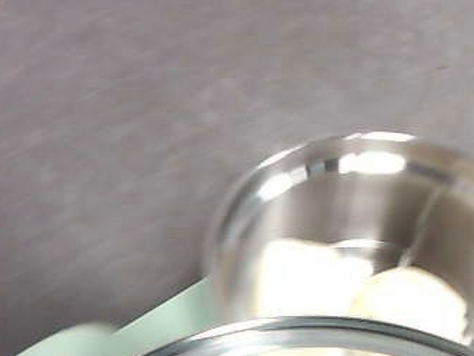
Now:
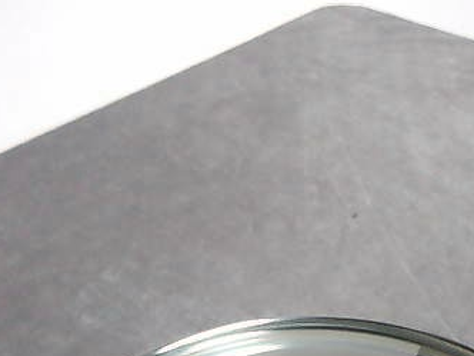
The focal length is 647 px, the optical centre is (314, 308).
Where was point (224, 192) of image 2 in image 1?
[331, 25]
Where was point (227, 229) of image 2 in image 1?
[330, 60]
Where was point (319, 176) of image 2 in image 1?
[416, 25]
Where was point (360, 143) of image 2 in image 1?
[458, 1]
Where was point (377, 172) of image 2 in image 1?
[469, 31]
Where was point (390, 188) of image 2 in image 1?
out of view
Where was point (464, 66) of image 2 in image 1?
out of view
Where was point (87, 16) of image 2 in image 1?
out of view
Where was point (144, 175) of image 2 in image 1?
out of view
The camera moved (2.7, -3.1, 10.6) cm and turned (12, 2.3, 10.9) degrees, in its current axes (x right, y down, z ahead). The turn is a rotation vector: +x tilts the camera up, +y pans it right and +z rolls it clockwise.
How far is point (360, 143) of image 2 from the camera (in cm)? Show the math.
In image 1: (458, 1)
Lens distortion: small
Without the rotation = (458, 1) rotated by (-12, -2.3, -10.9) degrees = (378, 138)
Shift in x = 378 - 360 = 18 px
Pixels from centre = 378 - 314 = 64 px
Depth = (focal length * move right - pixels from centre * move ahead) / shift = (647 * 2.7 - 64 * 10.6) / 18 = (1746.9 - 678.4) / 18 = 1068.5 / 18 = 59.4 cm
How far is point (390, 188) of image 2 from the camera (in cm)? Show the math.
In image 1: out of view, so can't triangulate
Estimated depth ≈ 54.8 cm
